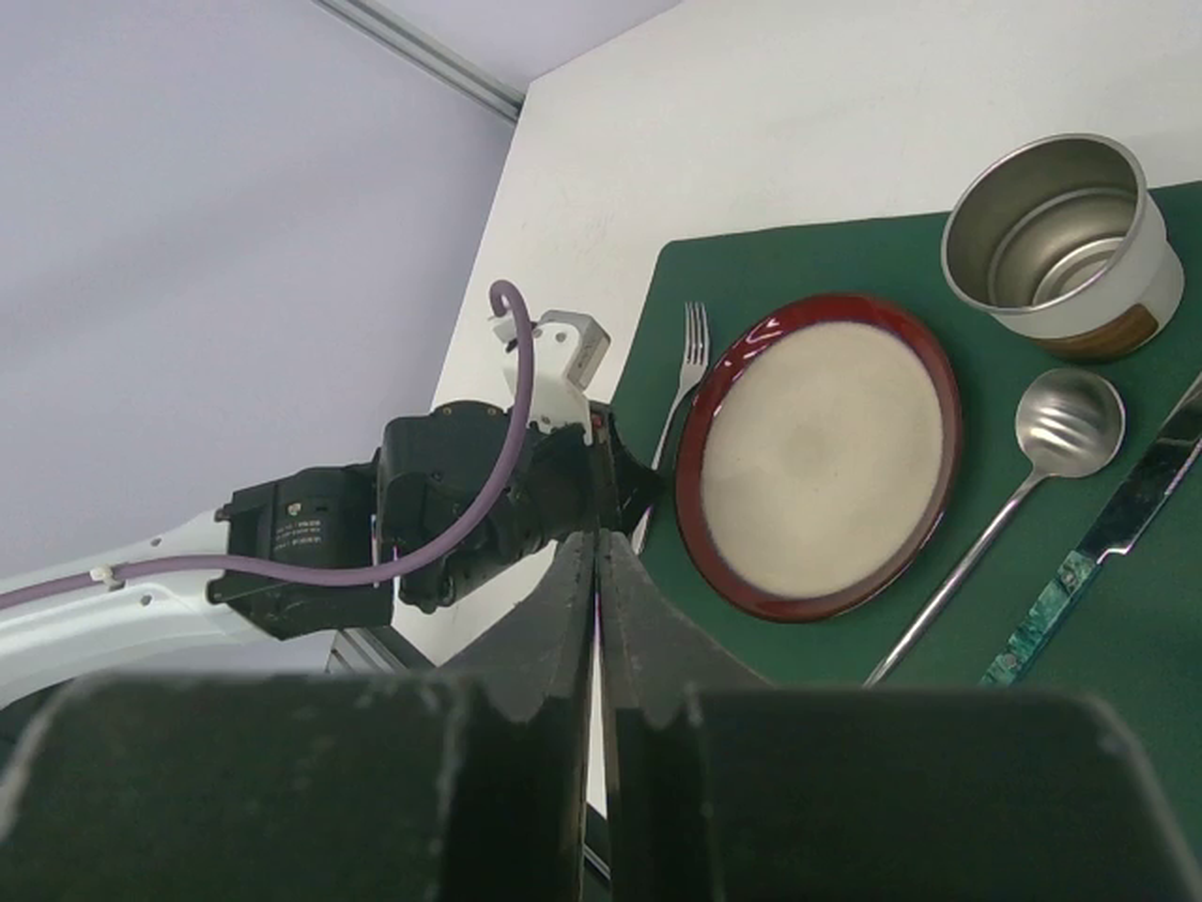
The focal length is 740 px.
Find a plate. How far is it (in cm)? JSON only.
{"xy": [823, 455], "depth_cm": 43.9}
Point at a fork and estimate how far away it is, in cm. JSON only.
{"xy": [695, 361], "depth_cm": 55.7}
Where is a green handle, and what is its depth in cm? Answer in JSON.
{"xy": [1062, 592], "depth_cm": 32.7}
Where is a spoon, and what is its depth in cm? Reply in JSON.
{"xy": [1071, 421], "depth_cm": 32.6}
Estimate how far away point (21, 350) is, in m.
0.739
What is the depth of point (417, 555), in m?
0.358
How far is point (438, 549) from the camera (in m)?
0.356
